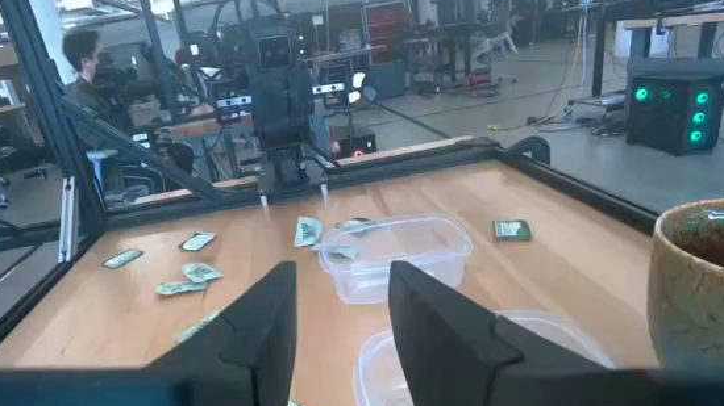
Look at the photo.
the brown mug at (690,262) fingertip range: 21 cm
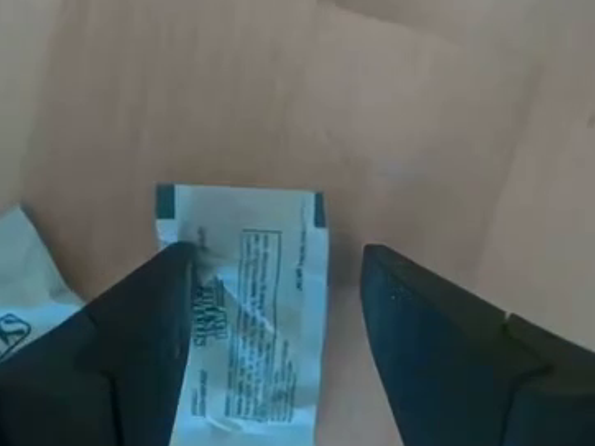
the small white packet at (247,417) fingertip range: 3 cm
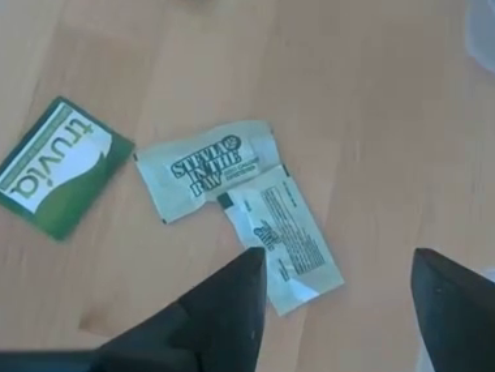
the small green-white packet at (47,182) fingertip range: 14 cm
